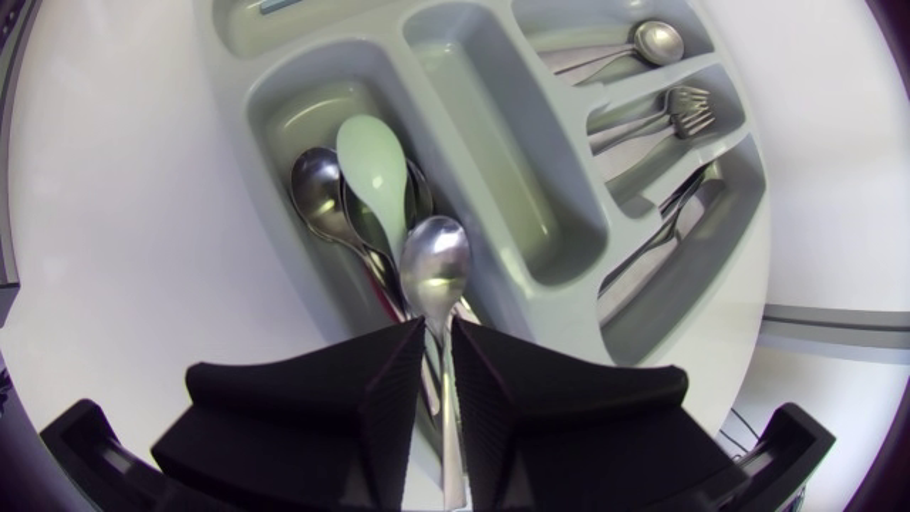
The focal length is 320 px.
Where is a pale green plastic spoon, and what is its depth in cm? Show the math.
Position in the image: (373, 162)
Endpoints: (357, 196), (407, 174)
Size in the image = √((407 - 357)² + (196 - 174)²) = 55 px
True size ≈ 2.0 cm
Distance from the camera = focal length · true size / size in the image = 320 · 2.0 / 55 = 11.6 cm
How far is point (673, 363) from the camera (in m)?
0.202
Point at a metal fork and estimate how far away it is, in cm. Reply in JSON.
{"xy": [683, 110], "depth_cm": 19.8}
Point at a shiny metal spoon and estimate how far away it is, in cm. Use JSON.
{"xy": [435, 263], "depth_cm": 10.8}
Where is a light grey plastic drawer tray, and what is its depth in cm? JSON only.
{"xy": [469, 128], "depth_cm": 14.2}
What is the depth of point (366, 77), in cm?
11.9
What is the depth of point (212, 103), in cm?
11.9
